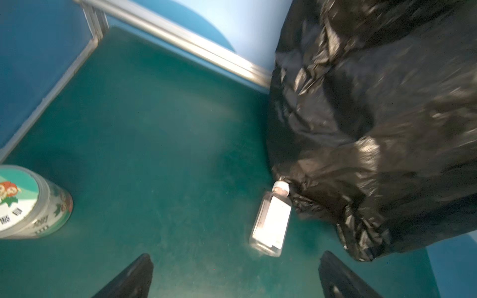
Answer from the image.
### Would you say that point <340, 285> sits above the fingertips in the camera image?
no

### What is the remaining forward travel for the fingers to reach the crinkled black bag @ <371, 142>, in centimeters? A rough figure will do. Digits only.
14

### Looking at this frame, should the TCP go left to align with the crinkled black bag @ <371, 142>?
no

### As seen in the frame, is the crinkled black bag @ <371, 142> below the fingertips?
no

